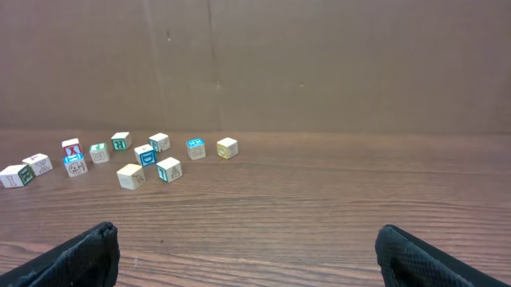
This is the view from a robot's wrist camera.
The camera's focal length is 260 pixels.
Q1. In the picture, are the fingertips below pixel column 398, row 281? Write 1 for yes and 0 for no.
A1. 0.

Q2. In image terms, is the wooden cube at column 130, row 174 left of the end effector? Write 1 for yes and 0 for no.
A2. 1

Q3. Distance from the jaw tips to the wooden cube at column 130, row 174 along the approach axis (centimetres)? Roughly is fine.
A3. Around 29 centimetres.

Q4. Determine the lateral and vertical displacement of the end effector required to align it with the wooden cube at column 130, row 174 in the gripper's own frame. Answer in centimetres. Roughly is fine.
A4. Left: 21 centimetres, down: 16 centimetres.

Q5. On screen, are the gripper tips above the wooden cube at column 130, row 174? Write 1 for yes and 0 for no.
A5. 0.

